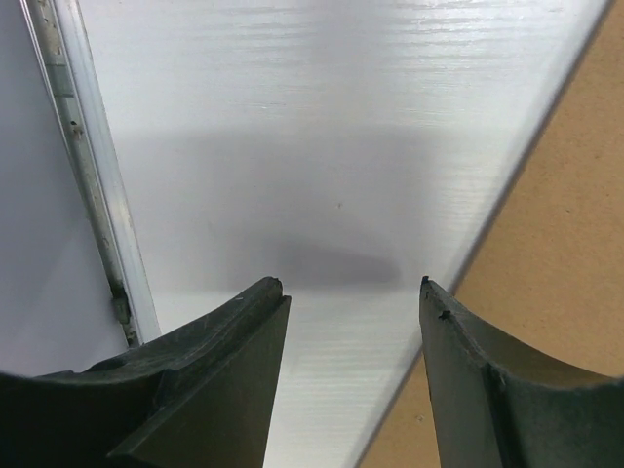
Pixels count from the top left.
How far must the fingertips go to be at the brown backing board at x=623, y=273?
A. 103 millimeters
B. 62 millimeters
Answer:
A
